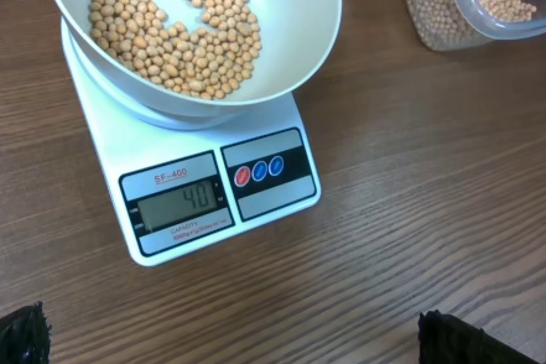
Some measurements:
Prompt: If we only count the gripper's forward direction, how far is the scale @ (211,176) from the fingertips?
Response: The scale @ (211,176) is 18.4 cm ahead.

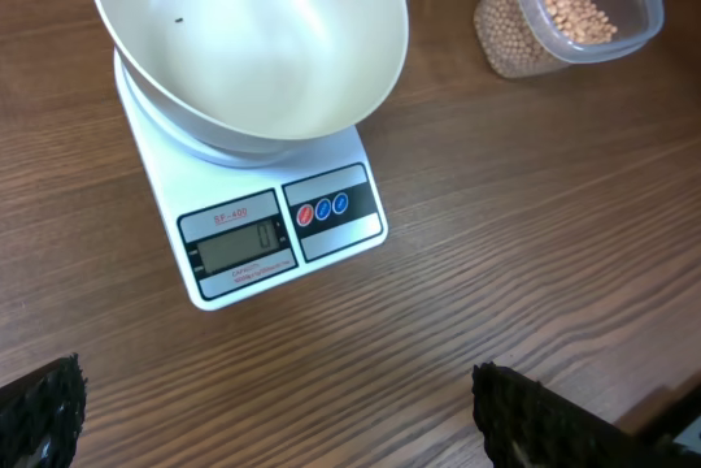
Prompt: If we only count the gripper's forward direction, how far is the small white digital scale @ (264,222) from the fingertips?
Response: The small white digital scale @ (264,222) is 18.1 cm ahead.

